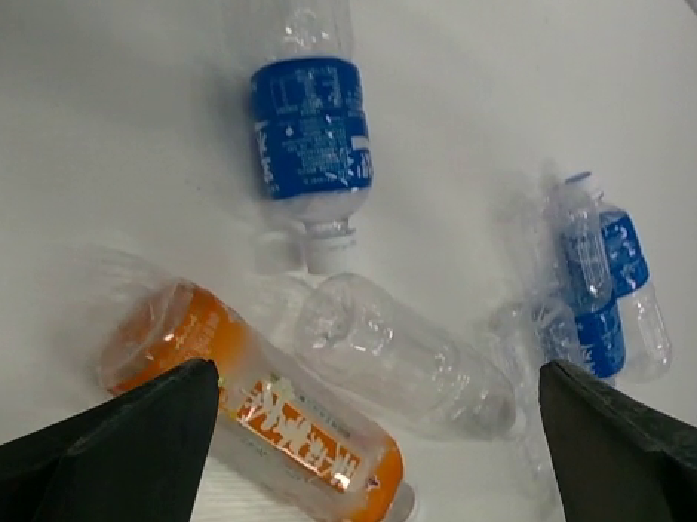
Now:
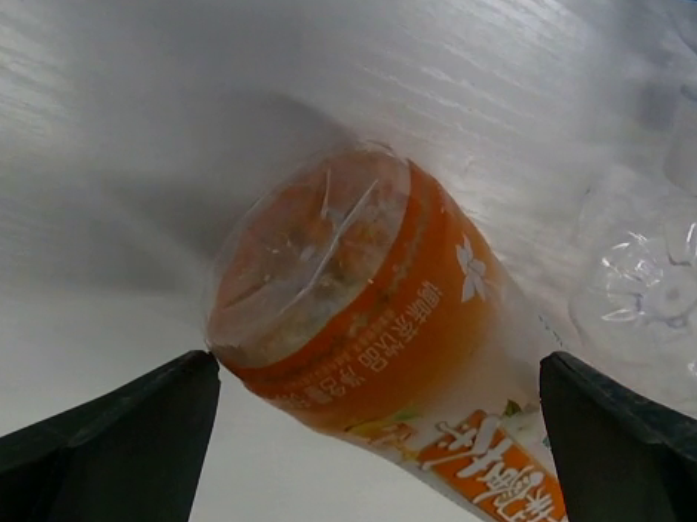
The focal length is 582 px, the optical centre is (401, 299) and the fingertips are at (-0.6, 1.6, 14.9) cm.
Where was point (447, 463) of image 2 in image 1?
[253, 419]
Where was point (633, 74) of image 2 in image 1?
[278, 239]
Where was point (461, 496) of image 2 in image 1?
[269, 444]
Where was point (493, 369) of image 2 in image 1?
[257, 356]
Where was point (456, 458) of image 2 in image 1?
[257, 415]
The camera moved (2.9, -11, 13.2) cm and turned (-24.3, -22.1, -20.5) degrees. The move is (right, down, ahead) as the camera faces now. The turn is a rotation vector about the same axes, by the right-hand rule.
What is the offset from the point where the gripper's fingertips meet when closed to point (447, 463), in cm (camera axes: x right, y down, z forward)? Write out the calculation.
Match in image 1: (253, 419)
Lens distortion: small
Without the rotation = (253, 419) rotated by (24.3, 22.1, 20.5) degrees = (492, 152)
Parallax in y = 152 - 463 = -311 px
Pixels from centre = 152 - 299 = -147 px
Depth = (focal length × move down - pixels from centre × move ahead) / parallax = (582 × (-11) - (-147) × 13.2) / (-311) = (-6402 - (-1940.4)) / (-311) = -4461.6 / (-311) = 14.3 cm
Right of the camera = (x - centre x) × depth / focal length = (447 - 401) × 14.3 / 582 = 1.1 cm
Down from the camera = (y - centre y) × depth / focal length = (463 - 299) × 14.3 / 582 = 4.0 cm
From the fingertips = (right, down, depth) - fingertips = (1.1, 4.0, 14.3) - (-0.6, 1.6, 14.9) = (1.7, 2.4, -0.6) cm
Would the fingertips close on that exact spot? maybe
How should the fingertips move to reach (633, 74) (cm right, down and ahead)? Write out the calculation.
Match in image 1: (278, 239)
Lens distortion: small
Without the rotation = (278, 239) rotated by (24.3, 22.1, 20.5) degrees = (587, -42)
Parallax in y = -42 - 74 = -116 px
Pixels from centre = -42 - 299 = -341 px
Depth = (focal length × move down - pixels from centre × move ahead) / parallax = (582 × (-11) - (-341) × 13.2) / (-116) = (-6402 - (-4501.2)) / (-116) = -1900.8 / (-116) = 16.4 cm
Right of the camera = (x - centre x) × depth / focal length = (633 - 401) × 16.4 / 582 = 6.5 cm
Down from the camera = (y - centre y) × depth / focal length = (74 - 299) × 16.4 / 582 = -6.3 cm
From the fingertips = (right, down, depth) - fingertips = (6.5, -6.3, 16.4) - (-0.6, 1.6, 14.9) = (7.1, -7.9, 1.5) cm
Would the fingertips close on that exact spot? no
